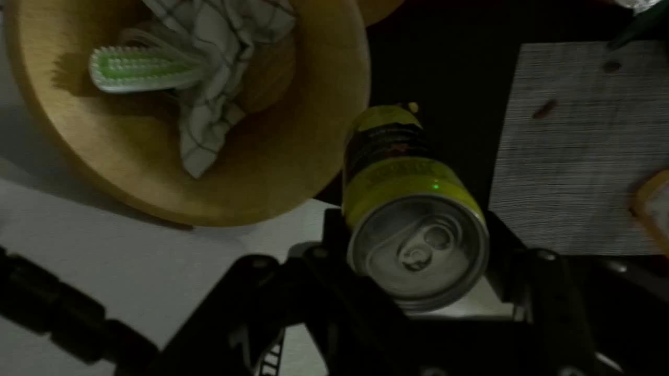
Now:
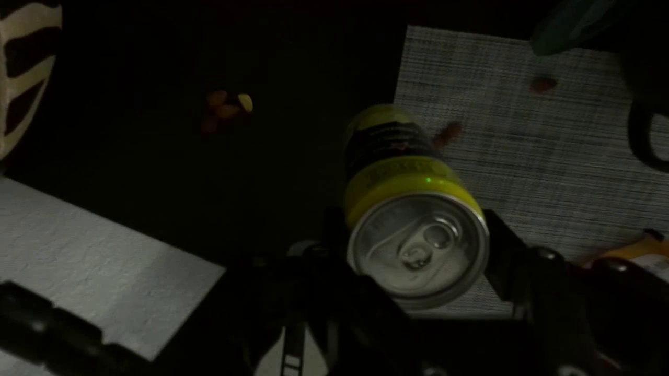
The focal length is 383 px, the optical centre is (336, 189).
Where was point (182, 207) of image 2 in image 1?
hidden
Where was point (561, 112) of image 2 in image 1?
[624, 83]
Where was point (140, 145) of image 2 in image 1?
hidden
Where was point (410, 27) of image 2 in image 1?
[523, 44]
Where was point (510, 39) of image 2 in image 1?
[589, 42]
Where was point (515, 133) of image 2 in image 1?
[593, 101]
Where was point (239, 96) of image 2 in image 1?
[408, 102]
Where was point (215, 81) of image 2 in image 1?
[392, 95]
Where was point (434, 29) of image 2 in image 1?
[538, 43]
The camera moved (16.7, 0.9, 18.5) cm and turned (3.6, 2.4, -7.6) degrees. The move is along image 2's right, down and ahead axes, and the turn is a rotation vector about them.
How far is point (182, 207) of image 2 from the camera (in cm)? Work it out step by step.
In image 1: hidden, so can't triangulate
Estimated depth ≈ 38.0 cm
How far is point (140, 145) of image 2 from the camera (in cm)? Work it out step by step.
In image 1: hidden, so can't triangulate
Estimated depth ≈ 35.3 cm
